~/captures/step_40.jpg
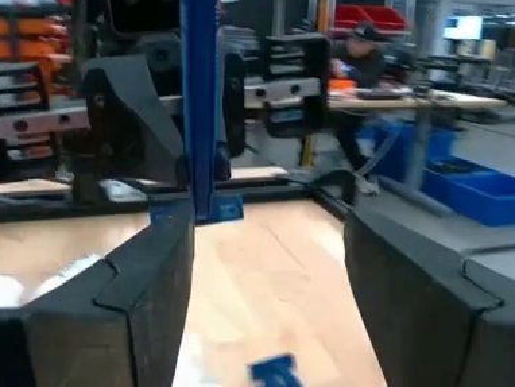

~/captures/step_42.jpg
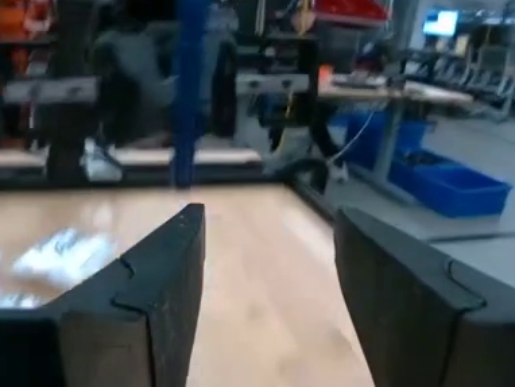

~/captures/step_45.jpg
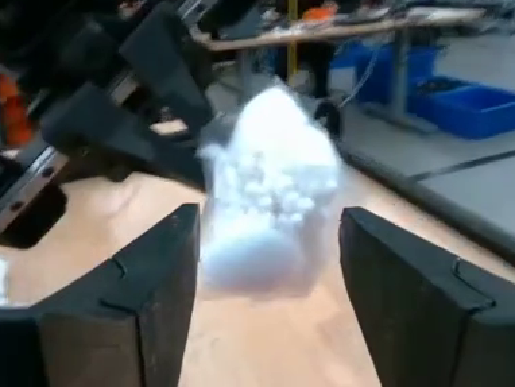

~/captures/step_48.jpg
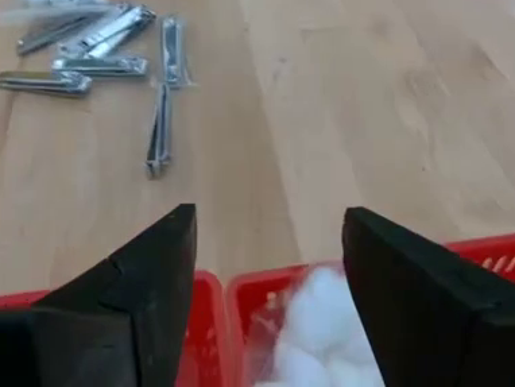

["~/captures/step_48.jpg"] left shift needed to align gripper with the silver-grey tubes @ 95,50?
Yes.

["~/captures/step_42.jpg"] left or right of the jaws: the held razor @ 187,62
Left.

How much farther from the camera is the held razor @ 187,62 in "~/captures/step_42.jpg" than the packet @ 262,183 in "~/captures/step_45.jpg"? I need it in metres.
0.036 m.

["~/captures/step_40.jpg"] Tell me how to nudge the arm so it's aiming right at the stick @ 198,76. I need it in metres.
Left by 0.018 m; up by 0.031 m.

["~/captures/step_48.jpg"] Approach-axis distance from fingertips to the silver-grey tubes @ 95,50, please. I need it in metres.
0.269 m.

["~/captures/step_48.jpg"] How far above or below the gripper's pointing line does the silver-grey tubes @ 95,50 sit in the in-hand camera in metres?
Up by 0.003 m.

